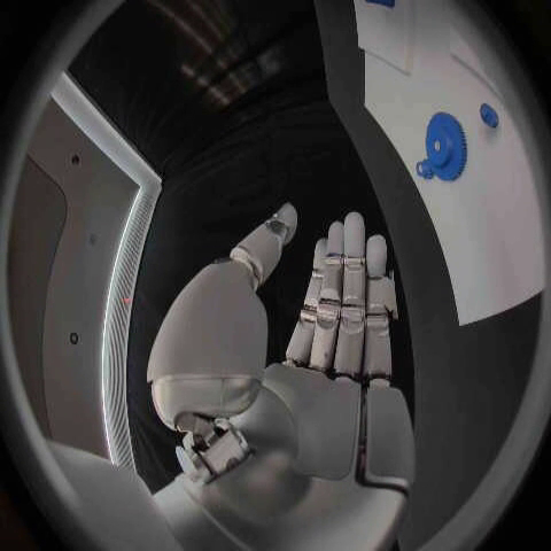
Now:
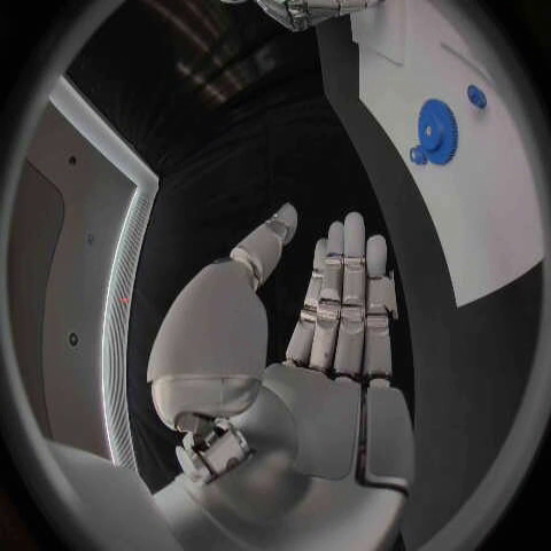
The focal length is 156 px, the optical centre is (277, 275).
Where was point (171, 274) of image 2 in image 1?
[173, 277]
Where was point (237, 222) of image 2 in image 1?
[239, 226]
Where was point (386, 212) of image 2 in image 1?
[389, 222]
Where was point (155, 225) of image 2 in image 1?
[157, 226]
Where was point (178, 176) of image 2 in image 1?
[181, 177]
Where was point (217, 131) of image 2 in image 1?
[220, 133]
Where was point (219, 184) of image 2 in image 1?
[222, 187]
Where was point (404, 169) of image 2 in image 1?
[409, 180]
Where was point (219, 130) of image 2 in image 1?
[223, 132]
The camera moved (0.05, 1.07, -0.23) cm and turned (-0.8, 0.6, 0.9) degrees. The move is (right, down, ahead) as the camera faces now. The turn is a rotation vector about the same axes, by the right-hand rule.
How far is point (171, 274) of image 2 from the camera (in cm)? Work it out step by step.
In image 1: (173, 277)
Lens distortion: too large to triangulate
Depth ~ 85.8 cm
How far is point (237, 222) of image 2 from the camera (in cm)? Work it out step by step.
In image 1: (239, 226)
Lens distortion: too large to triangulate
Depth ~ 77.7 cm
